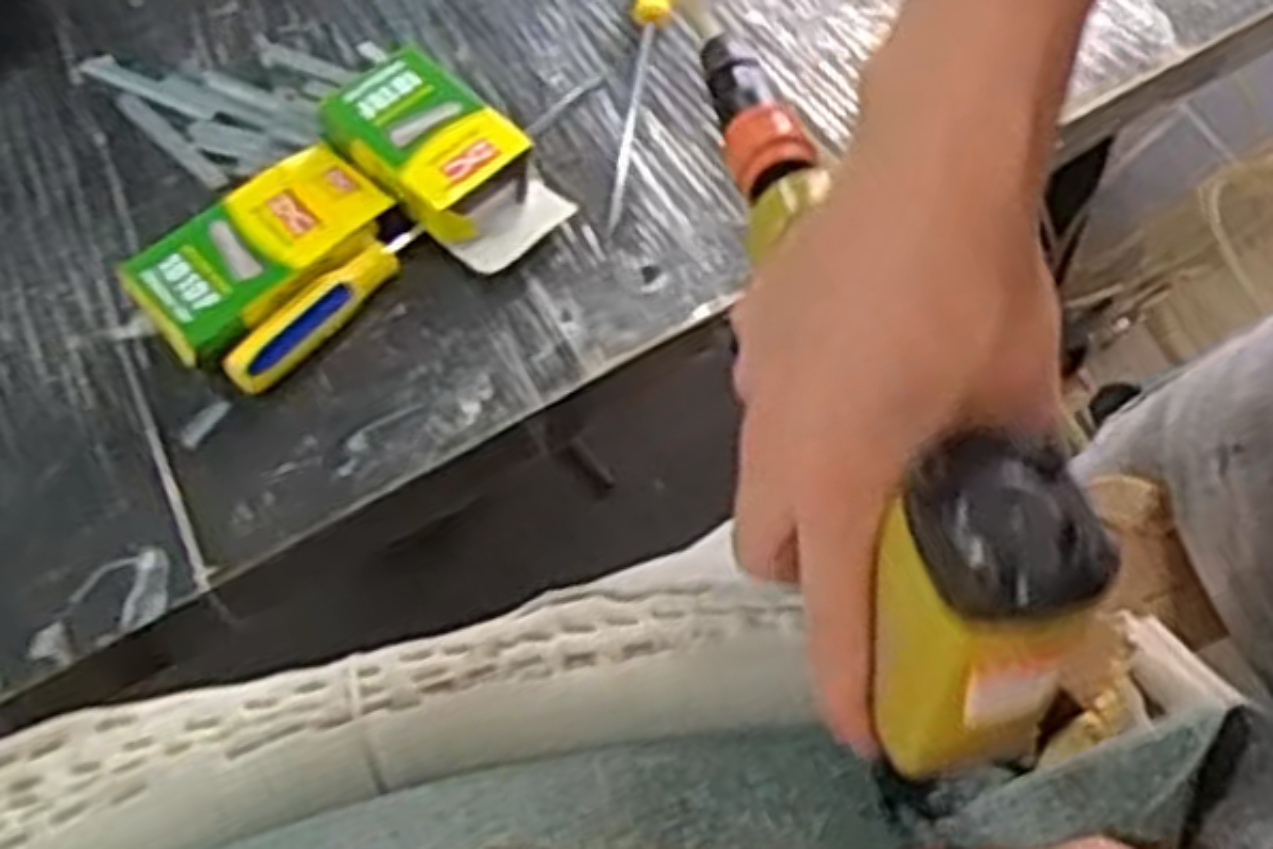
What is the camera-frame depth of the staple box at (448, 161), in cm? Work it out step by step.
Edge pixels: (361, 74), (542, 243)
Actual size across the line of sight ~ 15.0 cm
Size in pixels = sqrt((542 - 361)**2 + (243 - 74)**2) = 248 px
Focal length ~ 1480 px
Depth = focal length * actual size / size in pixels = 1480 * 15.0 / 248 = 89.5 cm
